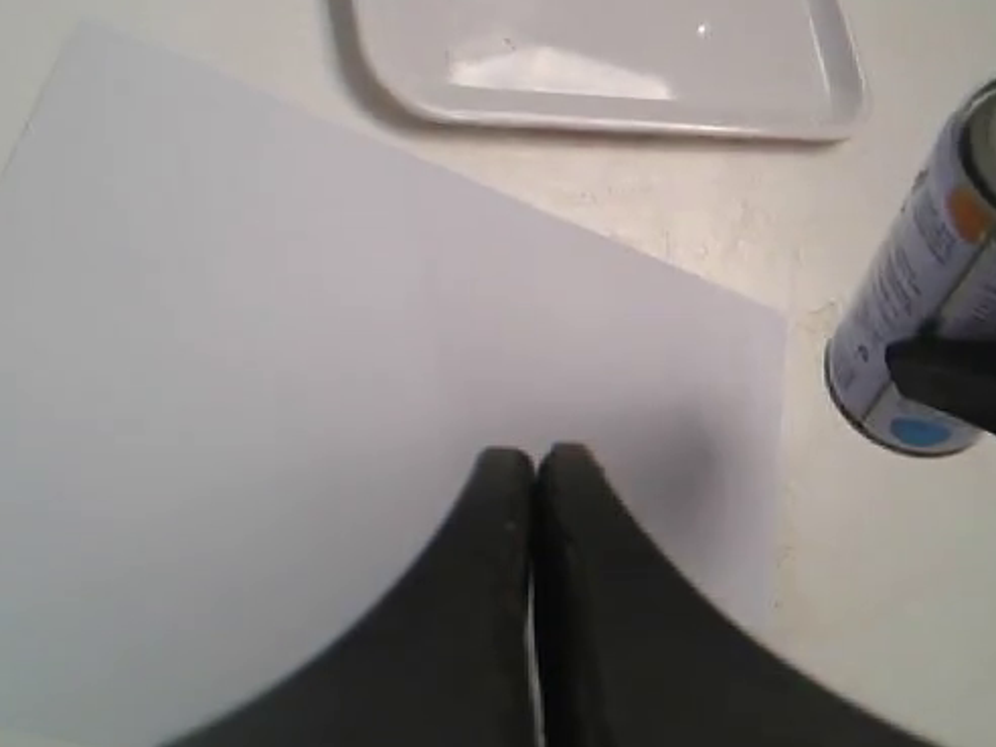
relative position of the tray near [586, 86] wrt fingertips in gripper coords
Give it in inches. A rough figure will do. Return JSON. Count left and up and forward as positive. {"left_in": -1, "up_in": 0, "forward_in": 13}
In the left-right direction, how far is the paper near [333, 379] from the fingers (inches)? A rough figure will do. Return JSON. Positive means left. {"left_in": 3}
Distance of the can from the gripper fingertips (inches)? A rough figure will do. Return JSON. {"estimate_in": 7}
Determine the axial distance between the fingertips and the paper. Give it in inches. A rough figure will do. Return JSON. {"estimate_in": 8}
